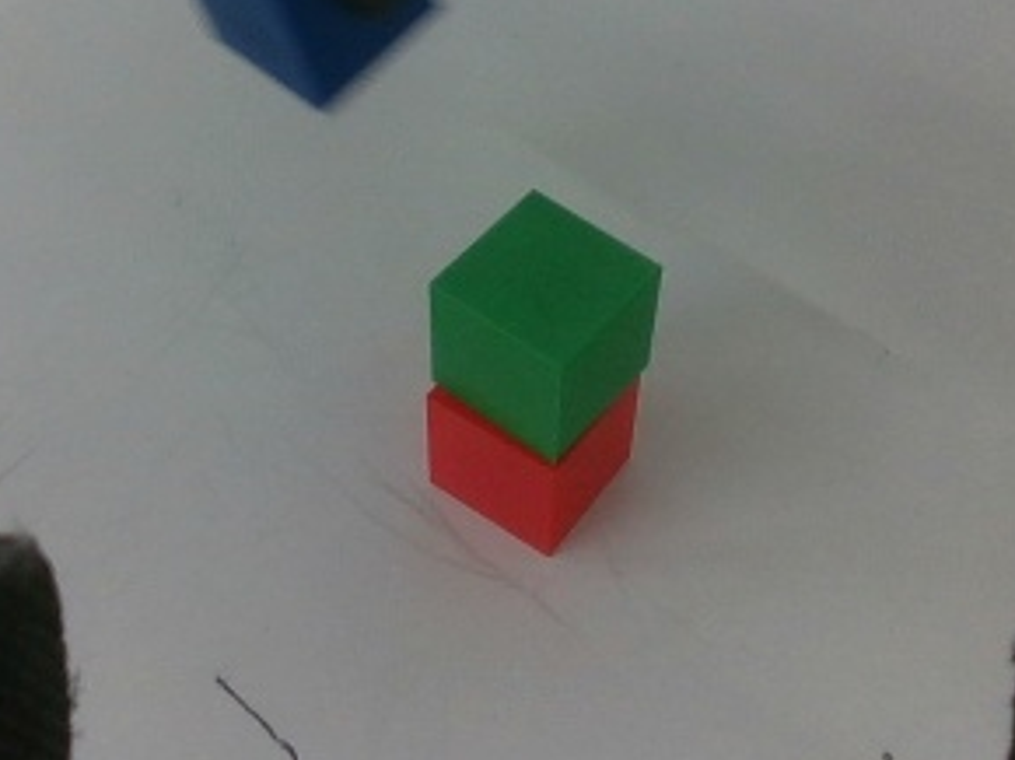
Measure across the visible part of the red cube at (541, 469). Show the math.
Physical size ≈ 6.4 cm
Endpoints: (428, 472), (621, 468)
Apparent size = √((621 − 428)² + (472 − 468)²) = 193 px
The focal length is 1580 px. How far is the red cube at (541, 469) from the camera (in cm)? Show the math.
Distance from the camera = focal length × physical size ÷ apparent size = 1580 × 6.4 ÷ 193 = 52.4 cm
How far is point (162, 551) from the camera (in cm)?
52.2
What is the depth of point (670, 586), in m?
0.513
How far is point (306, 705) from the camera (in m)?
0.487
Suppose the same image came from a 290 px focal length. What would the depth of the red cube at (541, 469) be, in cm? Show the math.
Distance from the camera = focal length × physical size ÷ apparent size = 290 × 6.4 ÷ 193 = 9.6 cm
